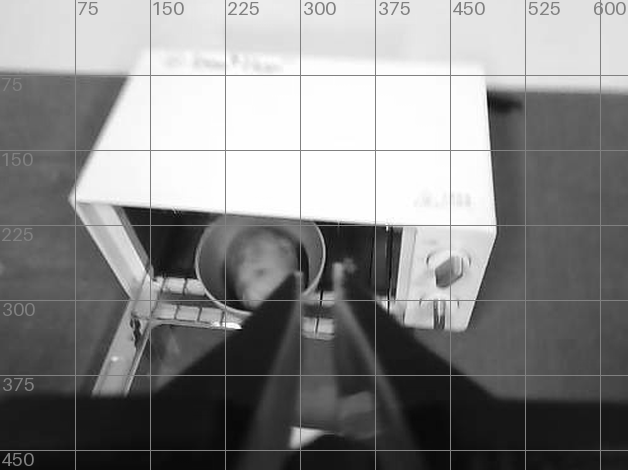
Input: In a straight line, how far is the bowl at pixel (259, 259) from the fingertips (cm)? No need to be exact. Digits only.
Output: 38
